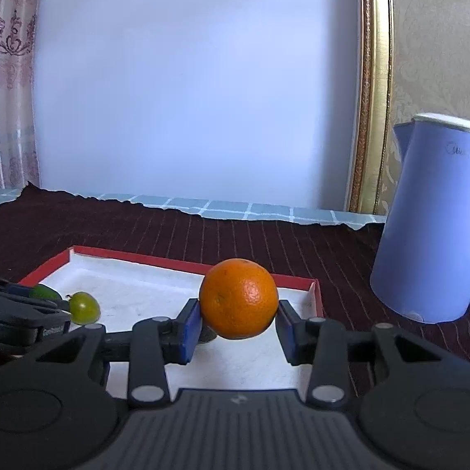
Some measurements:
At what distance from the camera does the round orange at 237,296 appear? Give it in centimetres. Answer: 12.6 centimetres.
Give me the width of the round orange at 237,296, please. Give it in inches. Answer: 1.4 inches.
